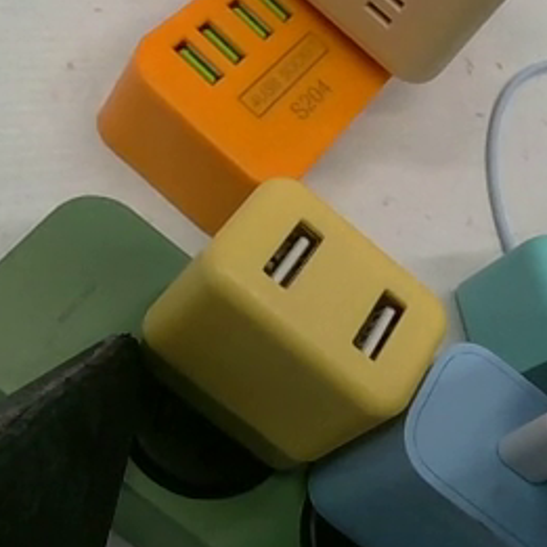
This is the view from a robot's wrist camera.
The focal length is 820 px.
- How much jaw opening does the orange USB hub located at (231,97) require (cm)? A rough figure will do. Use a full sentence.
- The span of the orange USB hub located at (231,97) from edge to edge is 6 cm.
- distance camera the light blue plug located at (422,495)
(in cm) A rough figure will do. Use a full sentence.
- From the lens, the light blue plug located at (422,495) is about 13 cm away.
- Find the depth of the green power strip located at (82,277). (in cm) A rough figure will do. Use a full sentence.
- Looking through the camera, the green power strip located at (82,277) is about 16 cm away.
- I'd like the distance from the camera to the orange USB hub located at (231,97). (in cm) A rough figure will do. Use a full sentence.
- The orange USB hub located at (231,97) has a depth from the camera of 19 cm.
